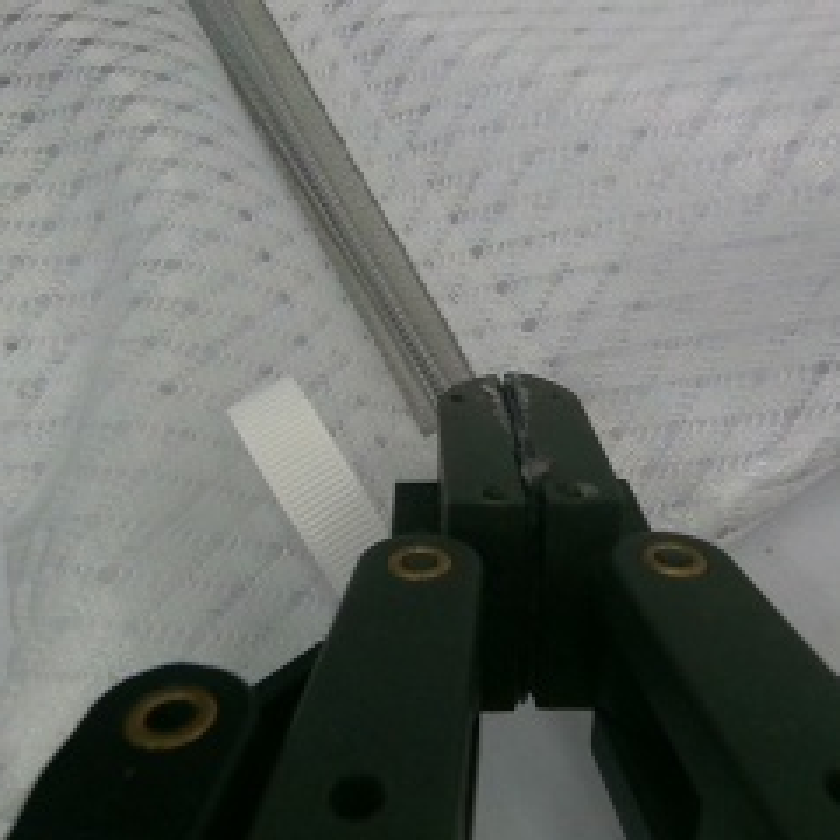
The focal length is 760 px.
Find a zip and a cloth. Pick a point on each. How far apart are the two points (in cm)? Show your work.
Zip: pixel (362, 246), depth ~ 13.8 cm
Cloth: pixel (740, 204), depth ~ 12.6 cm
Gap across the image ~ 6.4 cm
Depth gap = 13.8 - 12.6 = 1.2 cm
Straight-line distance = sqrt(gap across the image**2 + depth gap**2) = sqrt(6.4**2 + 1.2**2) = 6.5 cm
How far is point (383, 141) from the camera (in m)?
0.147
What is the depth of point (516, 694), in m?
0.079
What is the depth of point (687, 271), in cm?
12.3
